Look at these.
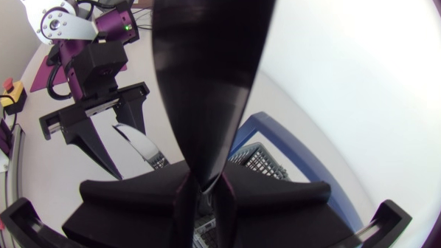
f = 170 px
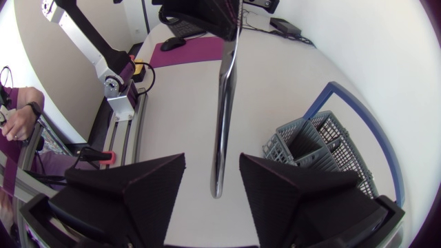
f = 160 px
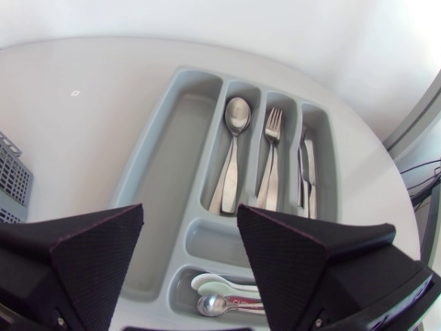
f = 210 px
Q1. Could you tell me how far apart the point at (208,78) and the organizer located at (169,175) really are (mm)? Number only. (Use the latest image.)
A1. 177

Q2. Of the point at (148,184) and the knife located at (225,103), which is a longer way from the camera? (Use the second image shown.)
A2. knife located at (225,103)

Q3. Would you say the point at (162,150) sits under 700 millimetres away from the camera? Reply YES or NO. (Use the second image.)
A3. YES

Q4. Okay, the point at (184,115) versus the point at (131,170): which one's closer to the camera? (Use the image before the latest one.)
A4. point at (131,170)

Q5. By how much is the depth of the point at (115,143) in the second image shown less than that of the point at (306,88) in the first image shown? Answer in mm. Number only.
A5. 293

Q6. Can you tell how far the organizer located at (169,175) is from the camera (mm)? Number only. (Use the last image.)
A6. 283

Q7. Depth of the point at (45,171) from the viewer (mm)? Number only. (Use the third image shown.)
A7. 242

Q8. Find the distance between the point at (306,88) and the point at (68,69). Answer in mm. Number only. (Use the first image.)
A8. 703

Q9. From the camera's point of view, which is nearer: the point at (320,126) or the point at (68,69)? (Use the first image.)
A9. point at (68,69)

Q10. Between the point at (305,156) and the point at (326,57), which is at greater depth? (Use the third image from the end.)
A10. point at (326,57)

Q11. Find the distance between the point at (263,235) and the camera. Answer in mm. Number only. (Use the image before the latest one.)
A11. 74

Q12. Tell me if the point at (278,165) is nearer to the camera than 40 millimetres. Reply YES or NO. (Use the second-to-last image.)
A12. NO

